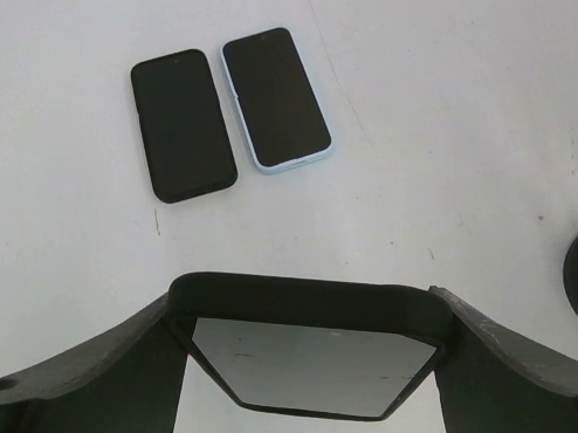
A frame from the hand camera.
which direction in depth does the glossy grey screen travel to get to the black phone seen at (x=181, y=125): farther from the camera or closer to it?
farther
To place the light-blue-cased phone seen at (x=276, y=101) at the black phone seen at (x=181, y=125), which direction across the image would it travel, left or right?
left
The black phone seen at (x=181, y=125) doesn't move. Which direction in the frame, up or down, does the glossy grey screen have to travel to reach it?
up
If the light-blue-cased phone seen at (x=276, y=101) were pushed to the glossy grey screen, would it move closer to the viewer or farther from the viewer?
closer
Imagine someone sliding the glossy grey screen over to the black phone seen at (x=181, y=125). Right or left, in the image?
left
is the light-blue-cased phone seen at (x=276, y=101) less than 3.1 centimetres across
no
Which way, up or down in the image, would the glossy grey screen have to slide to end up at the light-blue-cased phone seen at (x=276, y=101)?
up
